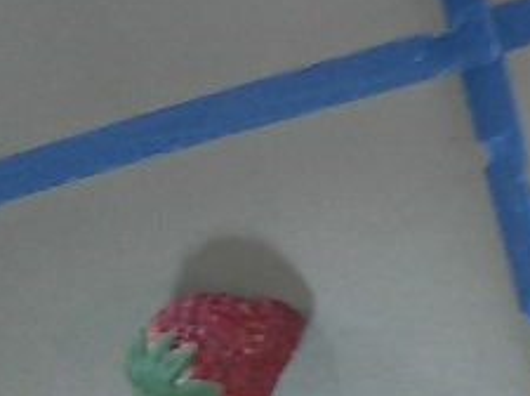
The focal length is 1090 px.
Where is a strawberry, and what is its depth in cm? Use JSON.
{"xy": [208, 357], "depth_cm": 23.3}
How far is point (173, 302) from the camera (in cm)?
24.7
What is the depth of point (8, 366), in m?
0.269
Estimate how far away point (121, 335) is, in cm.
26.2
